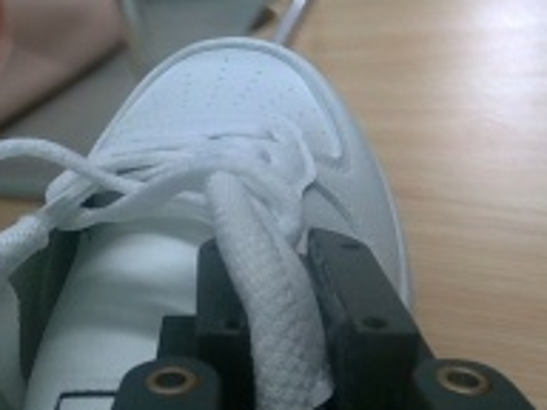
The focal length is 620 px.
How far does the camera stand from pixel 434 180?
0.971ft

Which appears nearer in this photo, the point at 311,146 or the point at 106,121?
the point at 311,146

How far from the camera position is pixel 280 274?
9.3 centimetres

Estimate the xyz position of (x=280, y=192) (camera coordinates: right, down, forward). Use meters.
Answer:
(0.001, -0.003, 0.137)

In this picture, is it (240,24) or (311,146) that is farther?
(240,24)

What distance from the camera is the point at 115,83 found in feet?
1.357

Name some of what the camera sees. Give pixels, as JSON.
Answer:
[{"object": "white sneaker", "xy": [223, 189]}]

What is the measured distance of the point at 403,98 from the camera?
35.2 cm

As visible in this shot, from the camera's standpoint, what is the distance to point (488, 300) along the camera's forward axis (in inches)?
9.42

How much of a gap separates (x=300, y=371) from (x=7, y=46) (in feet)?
1.195

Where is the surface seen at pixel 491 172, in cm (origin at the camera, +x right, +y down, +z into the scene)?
(10.0, -1.5, 29.5)

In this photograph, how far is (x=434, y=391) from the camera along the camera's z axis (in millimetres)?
71

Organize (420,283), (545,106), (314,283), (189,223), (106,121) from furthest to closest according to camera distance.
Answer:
1. (106,121)
2. (545,106)
3. (420,283)
4. (189,223)
5. (314,283)

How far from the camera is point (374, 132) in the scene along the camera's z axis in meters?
0.333

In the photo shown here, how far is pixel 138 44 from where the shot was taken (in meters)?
0.243

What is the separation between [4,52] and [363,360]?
37.0cm

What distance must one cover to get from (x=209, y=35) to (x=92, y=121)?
0.115 m

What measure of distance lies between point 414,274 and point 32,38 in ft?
0.944
